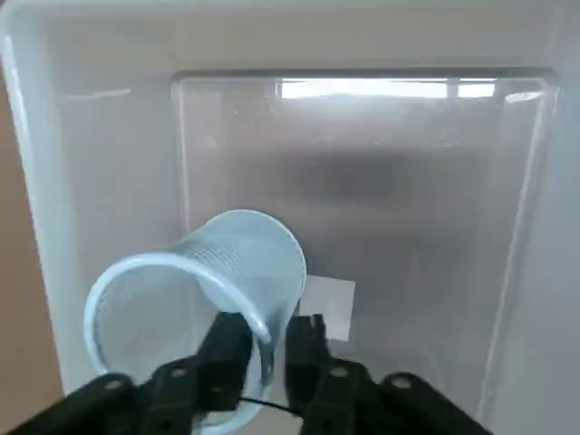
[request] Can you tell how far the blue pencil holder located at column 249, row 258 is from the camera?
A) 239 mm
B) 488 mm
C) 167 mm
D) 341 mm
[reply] C) 167 mm
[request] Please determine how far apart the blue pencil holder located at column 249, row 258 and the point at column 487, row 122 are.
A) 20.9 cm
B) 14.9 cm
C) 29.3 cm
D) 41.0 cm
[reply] B) 14.9 cm
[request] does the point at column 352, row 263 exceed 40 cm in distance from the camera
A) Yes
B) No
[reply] B) No
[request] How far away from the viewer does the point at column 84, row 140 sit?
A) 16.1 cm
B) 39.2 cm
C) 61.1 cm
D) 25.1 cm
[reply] A) 16.1 cm
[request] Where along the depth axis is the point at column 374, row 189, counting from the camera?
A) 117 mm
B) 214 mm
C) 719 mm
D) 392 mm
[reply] B) 214 mm
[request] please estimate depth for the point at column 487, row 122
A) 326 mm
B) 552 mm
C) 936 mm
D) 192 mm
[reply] D) 192 mm
